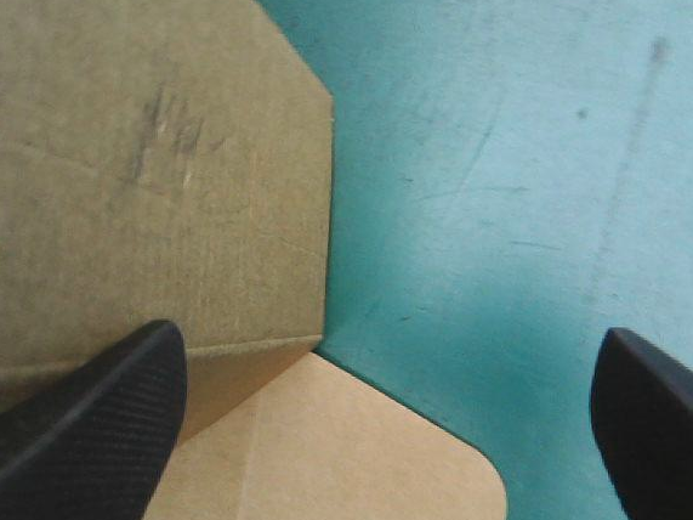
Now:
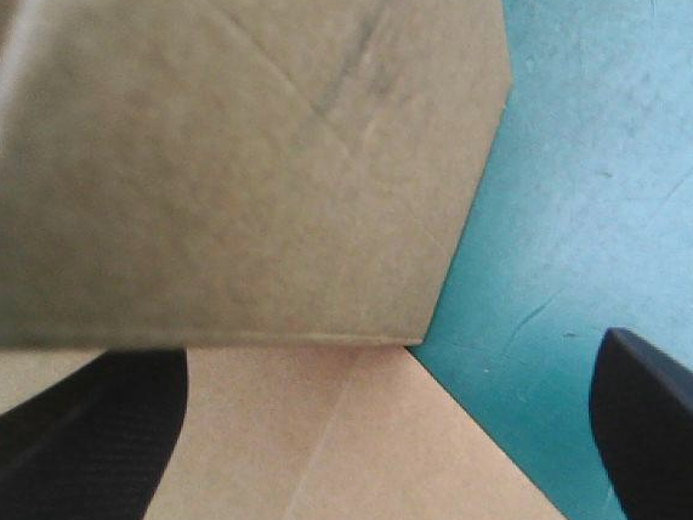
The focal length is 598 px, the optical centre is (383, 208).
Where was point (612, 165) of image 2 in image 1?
[411, 172]
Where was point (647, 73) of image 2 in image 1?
[424, 91]
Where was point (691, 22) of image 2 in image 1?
[450, 43]
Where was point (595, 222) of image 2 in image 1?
[407, 222]
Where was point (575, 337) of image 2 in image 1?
[408, 320]
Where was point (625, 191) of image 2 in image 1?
[425, 191]
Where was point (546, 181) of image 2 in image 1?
[363, 195]
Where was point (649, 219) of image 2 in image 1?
[447, 211]
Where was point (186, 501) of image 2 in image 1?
out of view
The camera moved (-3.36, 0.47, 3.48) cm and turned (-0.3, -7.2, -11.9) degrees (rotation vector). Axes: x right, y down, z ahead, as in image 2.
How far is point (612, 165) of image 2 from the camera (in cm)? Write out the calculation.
Same point in image 1: (411, 172)
Lens distortion: small
Without the rotation = (411, 172) rotated by (0.3, 7.2, 11.9) degrees = (494, 183)
Disparity in x = 494 − 612 = -118 px
Pixels from centre = 494 − 383 = 111 px
Depth = (focal length × move right − pixels from centre × move ahead) ÷ disparity = (598 × (-3.36) − 111 × 3.48) ÷ (-118) = (-2009.28 − 386.28) ÷ (-118) = -2395.56 ÷ (-118) = 20.3 cm
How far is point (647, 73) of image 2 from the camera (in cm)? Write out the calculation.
Same point in image 1: (424, 91)
Lens distortion: small
Without the rotation = (424, 91) rotated by (0.3, 7.2, 11.9) degrees = (524, 105)
Disparity in x = 524 − 647 = -123 px
Pixels from centre = 524 − 383 = 141 px
Depth = (focal length × move right − pixels from centre × move ahead) ÷ disparity = (598 × (-3.36) − 141 × 3.48) ÷ (-123) = (-2009.28 − 490.68) ÷ (-123) = -2499.96 ÷ (-123) = 20.3 cm
